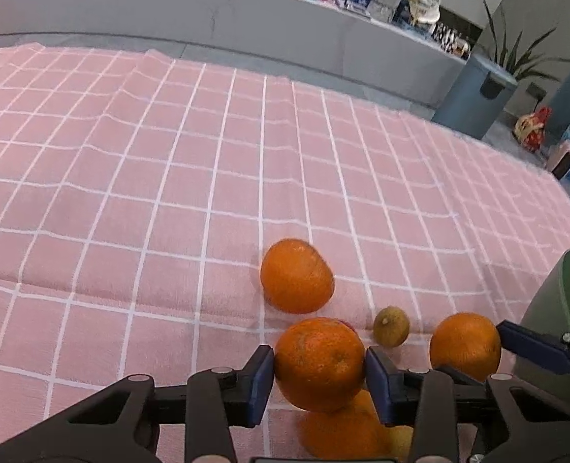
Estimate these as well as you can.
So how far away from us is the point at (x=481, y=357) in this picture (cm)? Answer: 17.2 centimeters
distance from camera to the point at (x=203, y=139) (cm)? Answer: 32.7 centimeters
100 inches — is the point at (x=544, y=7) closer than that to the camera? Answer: yes
